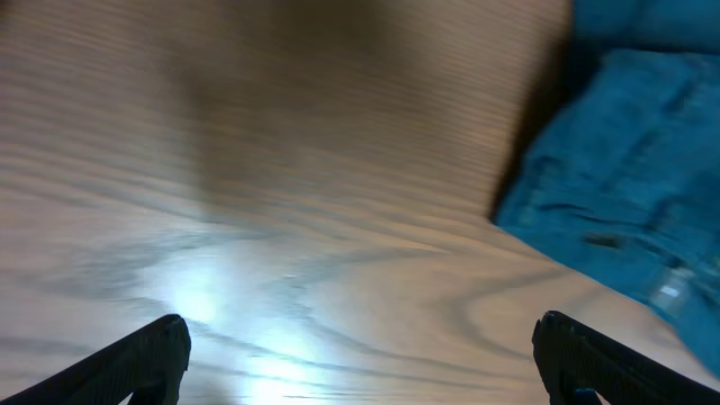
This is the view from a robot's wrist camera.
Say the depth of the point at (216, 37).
18.6 cm
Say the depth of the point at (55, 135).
17.2 cm
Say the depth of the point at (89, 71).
17.2 cm
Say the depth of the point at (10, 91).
16.5 cm
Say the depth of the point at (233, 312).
20.5 cm
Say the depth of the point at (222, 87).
19.0 cm
